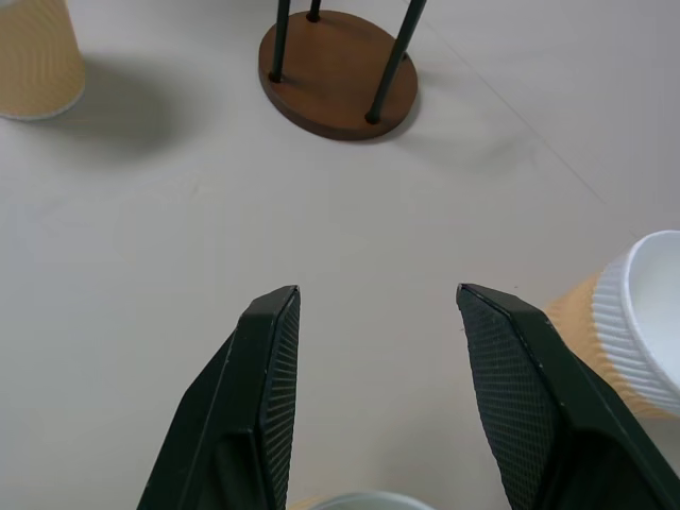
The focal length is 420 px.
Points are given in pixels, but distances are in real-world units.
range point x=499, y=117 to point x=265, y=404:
12 inches
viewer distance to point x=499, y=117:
12 inches
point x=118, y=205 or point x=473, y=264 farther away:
point x=473, y=264
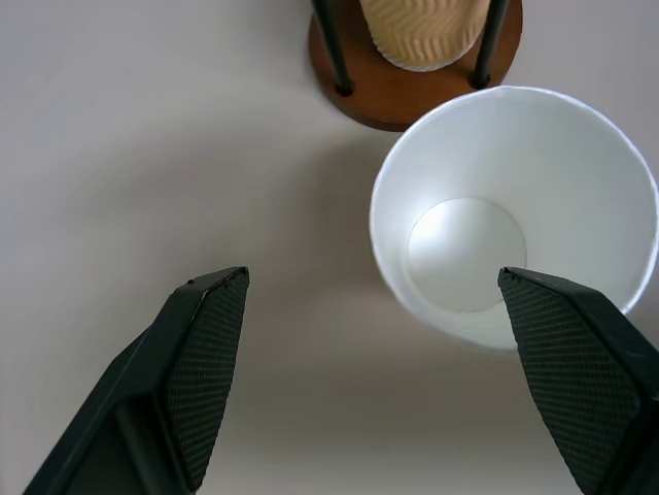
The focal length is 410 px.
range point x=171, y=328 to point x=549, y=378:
3 inches
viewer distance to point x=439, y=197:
8 inches
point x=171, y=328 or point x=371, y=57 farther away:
point x=371, y=57
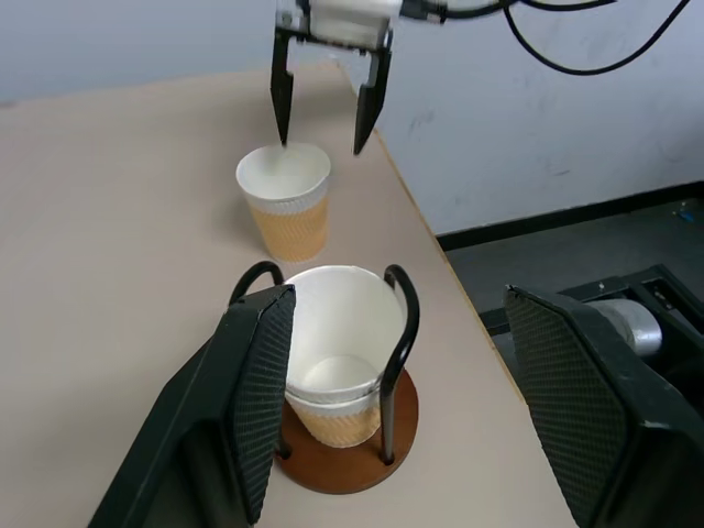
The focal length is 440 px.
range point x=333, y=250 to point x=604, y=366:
14 inches
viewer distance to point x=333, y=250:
16 inches
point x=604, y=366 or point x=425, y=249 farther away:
point x=425, y=249
